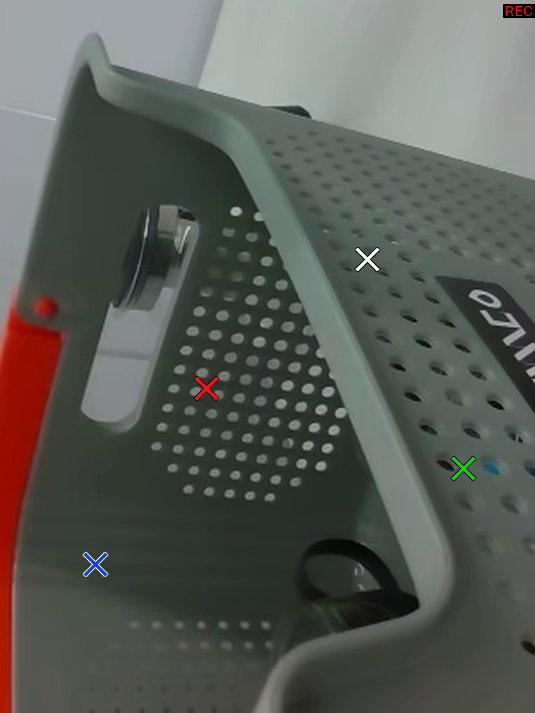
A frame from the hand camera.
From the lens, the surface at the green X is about 20 cm away.
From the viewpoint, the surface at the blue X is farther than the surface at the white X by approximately 21 cm.
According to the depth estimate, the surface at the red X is 46 cm from the camera.
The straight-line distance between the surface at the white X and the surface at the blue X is 26 cm.
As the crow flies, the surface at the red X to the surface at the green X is 27 cm.
